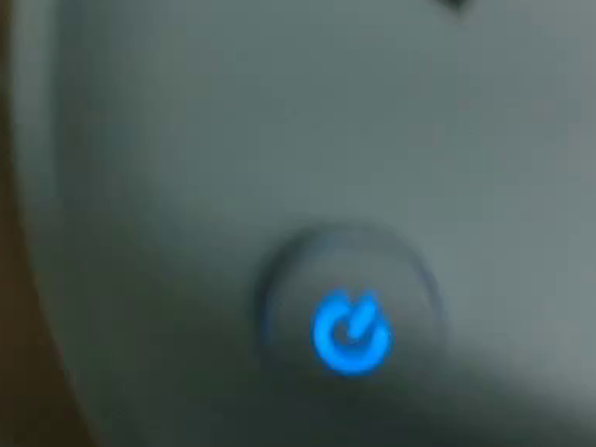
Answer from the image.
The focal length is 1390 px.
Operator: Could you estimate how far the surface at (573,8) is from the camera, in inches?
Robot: roughly 4.7 inches
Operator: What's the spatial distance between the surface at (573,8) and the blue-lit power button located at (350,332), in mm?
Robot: roughly 34 millimetres
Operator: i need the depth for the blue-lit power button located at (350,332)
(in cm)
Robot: roughly 12.3 centimetres
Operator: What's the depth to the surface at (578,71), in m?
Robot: roughly 0.119 metres
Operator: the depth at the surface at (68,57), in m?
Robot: roughly 0.125 metres
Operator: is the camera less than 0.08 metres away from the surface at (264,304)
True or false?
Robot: false
